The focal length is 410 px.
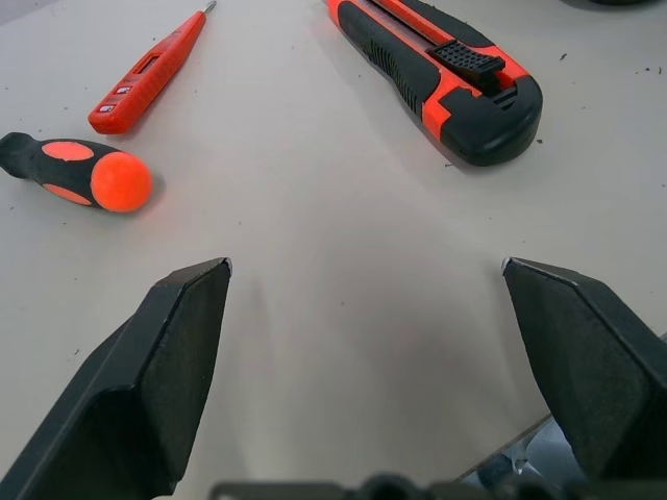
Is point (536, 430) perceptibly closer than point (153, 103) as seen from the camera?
Yes

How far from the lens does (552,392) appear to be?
8.0 centimetres

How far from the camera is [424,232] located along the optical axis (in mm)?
125

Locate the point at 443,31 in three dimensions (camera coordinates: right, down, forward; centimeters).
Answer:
(4.2, -8.5, 15.6)

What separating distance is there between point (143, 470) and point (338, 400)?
0.051 metres

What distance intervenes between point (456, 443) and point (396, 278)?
4.5cm

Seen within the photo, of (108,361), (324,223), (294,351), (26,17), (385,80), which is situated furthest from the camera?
(26,17)

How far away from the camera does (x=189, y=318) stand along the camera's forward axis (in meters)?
0.075

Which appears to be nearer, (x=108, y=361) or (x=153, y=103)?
(x=108, y=361)

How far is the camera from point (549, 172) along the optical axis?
12.8 centimetres

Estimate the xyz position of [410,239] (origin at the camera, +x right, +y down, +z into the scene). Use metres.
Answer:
(0.023, -0.004, 0.124)

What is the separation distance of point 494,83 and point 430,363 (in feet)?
0.322

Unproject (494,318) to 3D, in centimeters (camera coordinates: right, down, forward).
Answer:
(4.2, 1.7, 10.7)

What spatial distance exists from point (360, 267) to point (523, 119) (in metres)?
0.069

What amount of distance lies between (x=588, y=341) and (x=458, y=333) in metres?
0.039

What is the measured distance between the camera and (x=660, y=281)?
0.339 feet

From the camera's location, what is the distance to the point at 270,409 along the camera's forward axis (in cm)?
10.6

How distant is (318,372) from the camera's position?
108 mm

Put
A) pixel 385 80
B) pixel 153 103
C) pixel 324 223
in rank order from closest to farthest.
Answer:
1. pixel 324 223
2. pixel 385 80
3. pixel 153 103

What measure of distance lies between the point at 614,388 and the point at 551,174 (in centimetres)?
8.3

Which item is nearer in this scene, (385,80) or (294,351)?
(294,351)

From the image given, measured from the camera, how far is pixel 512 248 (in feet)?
0.381

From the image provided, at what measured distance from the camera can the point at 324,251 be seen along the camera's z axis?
0.128 metres
